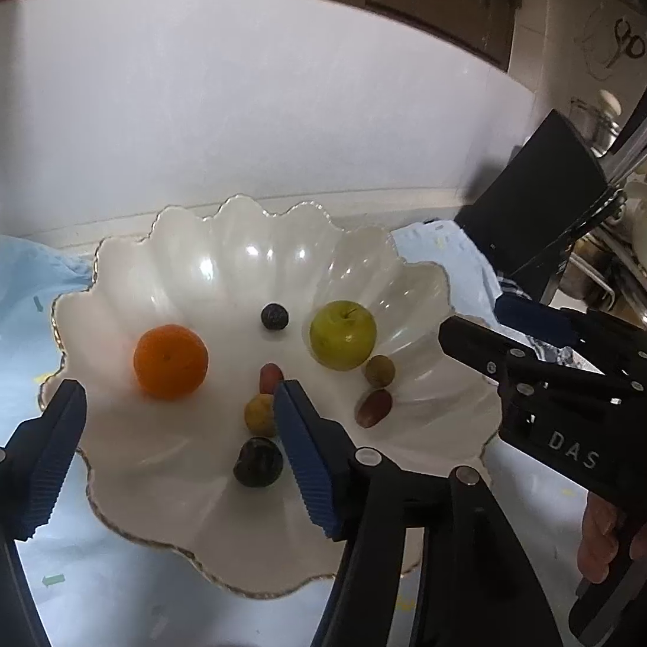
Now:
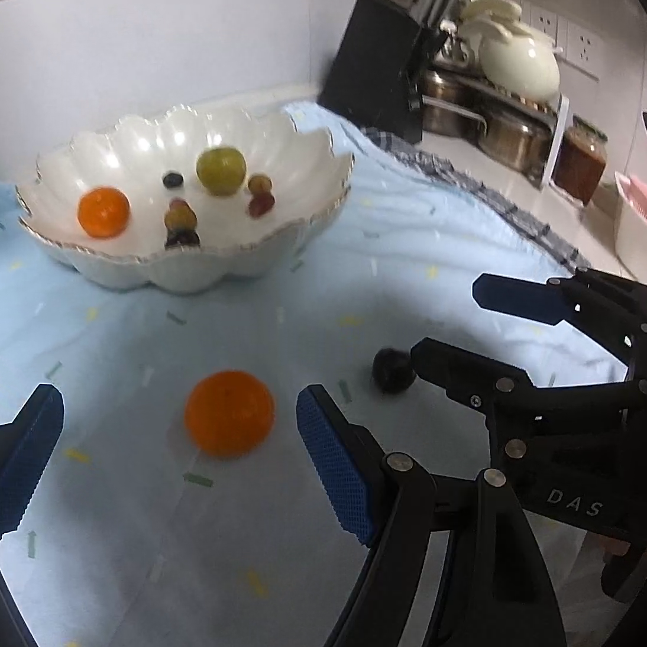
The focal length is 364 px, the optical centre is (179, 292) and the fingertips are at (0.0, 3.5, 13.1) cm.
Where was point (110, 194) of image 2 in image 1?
[183, 340]
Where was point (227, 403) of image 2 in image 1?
out of view
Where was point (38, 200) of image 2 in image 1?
[84, 328]
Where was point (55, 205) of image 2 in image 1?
[108, 327]
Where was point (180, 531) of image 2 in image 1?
out of view
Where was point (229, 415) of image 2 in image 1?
out of view
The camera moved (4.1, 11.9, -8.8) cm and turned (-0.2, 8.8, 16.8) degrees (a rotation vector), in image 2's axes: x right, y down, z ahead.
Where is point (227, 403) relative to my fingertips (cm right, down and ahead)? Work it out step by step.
Same point in image 1: out of view, so can't triangulate
Depth by eye ≈ 16.7 cm
Right of the camera ≈ 2.3 cm
Down from the camera ≈ 5.3 cm
Offset = (right, down, depth) − fingertips = (2.3, 5.3, 16.7) − (0.0, 3.5, 13.1) = (2.3, 1.8, 3.6) cm
Between the fingers? no
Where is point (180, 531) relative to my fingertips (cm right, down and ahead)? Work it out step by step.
Same point in image 1: out of view, so can't triangulate
Depth by eye ≈ 14.9 cm
Right of the camera ≈ 0.1 cm
Down from the camera ≈ 11.6 cm
Offset = (right, down, depth) − fingertips = (0.1, 11.6, 14.9) − (0.0, 3.5, 13.1) = (0.1, 8.1, 1.8) cm
Between the fingers? no
